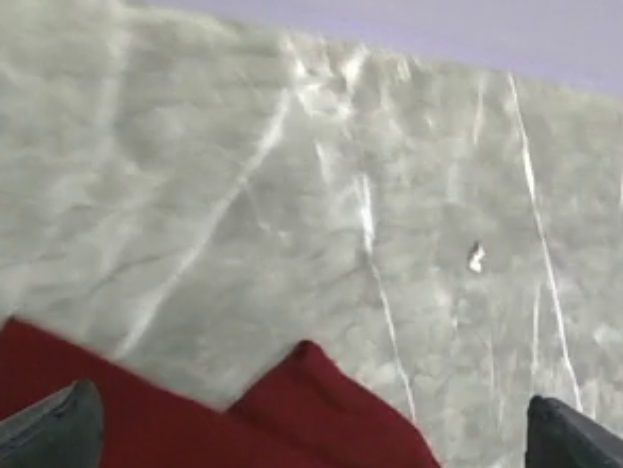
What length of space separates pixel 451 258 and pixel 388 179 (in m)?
0.045

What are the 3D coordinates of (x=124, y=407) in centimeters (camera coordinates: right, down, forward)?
(-6.2, 5.8, 27.6)

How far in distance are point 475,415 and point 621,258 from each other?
131 millimetres

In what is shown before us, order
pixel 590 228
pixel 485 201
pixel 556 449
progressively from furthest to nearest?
pixel 590 228 > pixel 485 201 > pixel 556 449

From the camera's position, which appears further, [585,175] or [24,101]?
[585,175]

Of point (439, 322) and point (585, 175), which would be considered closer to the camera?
point (439, 322)

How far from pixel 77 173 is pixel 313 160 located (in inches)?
3.73

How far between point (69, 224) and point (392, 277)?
0.436ft

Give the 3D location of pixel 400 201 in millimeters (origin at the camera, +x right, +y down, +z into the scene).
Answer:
(38, -14, 357)

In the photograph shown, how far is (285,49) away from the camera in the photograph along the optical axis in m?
0.342

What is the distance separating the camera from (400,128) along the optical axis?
1.195 feet

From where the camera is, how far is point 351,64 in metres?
0.358

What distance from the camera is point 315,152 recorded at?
0.339m

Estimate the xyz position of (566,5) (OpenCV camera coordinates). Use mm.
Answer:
(105, -93, 346)

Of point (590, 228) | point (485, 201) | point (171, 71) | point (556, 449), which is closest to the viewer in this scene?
point (556, 449)

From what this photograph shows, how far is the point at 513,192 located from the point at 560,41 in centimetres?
7.1

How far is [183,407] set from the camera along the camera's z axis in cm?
28.6

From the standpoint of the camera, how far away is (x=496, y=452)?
0.357 m

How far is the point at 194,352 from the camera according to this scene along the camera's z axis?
0.295 meters

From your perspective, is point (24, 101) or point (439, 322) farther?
point (439, 322)

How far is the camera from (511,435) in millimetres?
363

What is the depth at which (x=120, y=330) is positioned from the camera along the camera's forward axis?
0.930ft

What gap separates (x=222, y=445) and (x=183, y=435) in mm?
15
